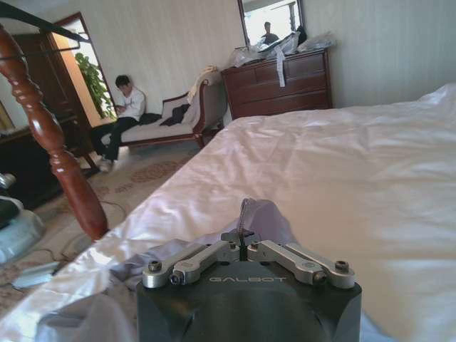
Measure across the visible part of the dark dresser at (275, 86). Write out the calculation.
True span ~ 114.1 cm
Endpoints: (227, 95), (329, 78)
Apparent span = sqrt((329 - 227)**2 + (95 - 78)**2) = 103 px
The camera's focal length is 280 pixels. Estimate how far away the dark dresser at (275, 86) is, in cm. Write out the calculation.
Distance = focal length * true span / apparent span = 280 * 114.1 / 103 = 310.2 cm
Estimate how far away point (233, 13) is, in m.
3.369
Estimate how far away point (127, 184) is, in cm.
310.8
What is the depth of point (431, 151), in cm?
85.3
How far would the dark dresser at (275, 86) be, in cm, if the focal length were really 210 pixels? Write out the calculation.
Distance = focal length * true span / apparent span = 210 * 114.1 / 103 = 232.6 cm
